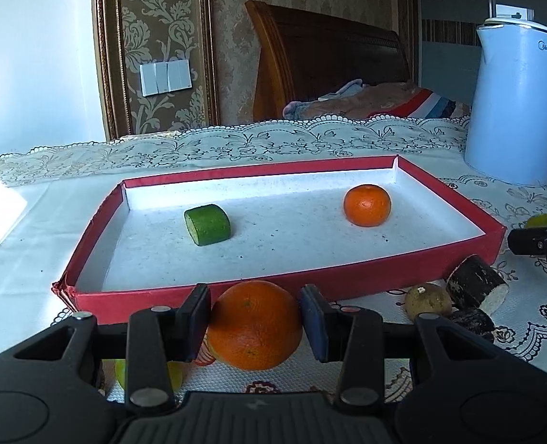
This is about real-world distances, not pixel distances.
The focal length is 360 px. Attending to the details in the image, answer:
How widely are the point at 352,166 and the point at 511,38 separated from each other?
11.98 inches

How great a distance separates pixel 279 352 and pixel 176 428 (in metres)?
0.09

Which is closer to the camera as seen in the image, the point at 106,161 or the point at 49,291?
the point at 49,291

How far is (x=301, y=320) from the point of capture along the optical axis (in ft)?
0.47

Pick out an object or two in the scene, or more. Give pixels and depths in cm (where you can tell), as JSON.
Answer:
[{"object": "red tray", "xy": [283, 278]}, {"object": "kiwi", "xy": [427, 300], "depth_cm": 20.9}, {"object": "small orange", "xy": [366, 204], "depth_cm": 31.5}, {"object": "yellow-green fruit", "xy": [122, 372]}]

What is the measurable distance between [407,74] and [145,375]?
3.06 metres

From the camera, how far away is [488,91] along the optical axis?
1.411 ft

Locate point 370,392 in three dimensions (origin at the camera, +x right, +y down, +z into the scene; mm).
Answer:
(19, 34, 64)

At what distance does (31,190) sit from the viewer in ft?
1.43

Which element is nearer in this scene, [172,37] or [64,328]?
[64,328]

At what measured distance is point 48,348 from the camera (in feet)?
0.25

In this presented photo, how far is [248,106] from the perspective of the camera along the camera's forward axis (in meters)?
1.35

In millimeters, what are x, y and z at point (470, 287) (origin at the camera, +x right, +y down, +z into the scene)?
(131, 44, 211)

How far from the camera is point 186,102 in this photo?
105.2 cm

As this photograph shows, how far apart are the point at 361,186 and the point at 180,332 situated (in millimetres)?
259

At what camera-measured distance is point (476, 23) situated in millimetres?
2861

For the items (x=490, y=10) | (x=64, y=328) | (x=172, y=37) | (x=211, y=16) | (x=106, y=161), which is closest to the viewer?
(x=64, y=328)

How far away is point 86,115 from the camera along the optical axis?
0.83 meters
